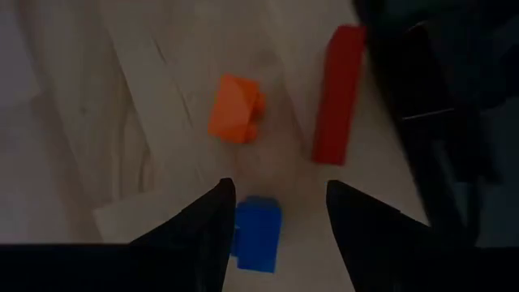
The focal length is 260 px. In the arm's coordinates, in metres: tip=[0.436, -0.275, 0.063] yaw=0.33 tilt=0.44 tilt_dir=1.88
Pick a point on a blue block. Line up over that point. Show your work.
Blue block: pixel (258, 211)
Where the gripper would land: (276, 187)
Error right in the image ≈ -0.012 m
Error up in the image ≈ -0.011 m
Image right, in the arm's axes = (cos(yaw), sin(yaw)) = (cos(0.33), sin(0.33)) = (0.946, 0.324)
Image up, in the arm's axes = (-sin(yaw), cos(yaw)) = (-0.324, 0.946)
Move = error right × image right + error up × image up = -0.012 × (0.946, 0.324) + (-0.011) × (-0.324, 0.946) = (-0.008, -0.014) m
Target = tip + move = (0.436, -0.275) + (-0.008, -0.014) = (0.428, -0.289) m
Distance to move = √((-0.008)² + (-0.014)²) = 0.016 m
Lined up to begin with (within 0.02 m)? 0.016 < 0.02, so yes
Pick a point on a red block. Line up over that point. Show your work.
Red block: pixel (343, 62)
Where the gripper would land: (276, 187)
Error right in the image ≈ 0.034 m
Error up in the image ≈ 0.070 m
Image right, in the arm's axes = (cos(yaw), sin(yaw)) = (cos(0.33), sin(0.33)) = (0.946, 0.324)
Image up, in the arm's axes = (-sin(yaw), cos(yaw)) = (-0.324, 0.946)
Move = error right × image right + error up × image up = 0.034 × (0.946, 0.324) + 0.070 × (-0.324, 0.946) = (0.009, 0.077) m
Target = tip + move = (0.436, -0.275) + (0.009, 0.077) = (0.445, -0.198) m
Distance to move = √(0.009² + 0.077²) = 0.078 m
Lined up to begin with (within 0.02 m)? 0.078 ≥ 0.02, so no
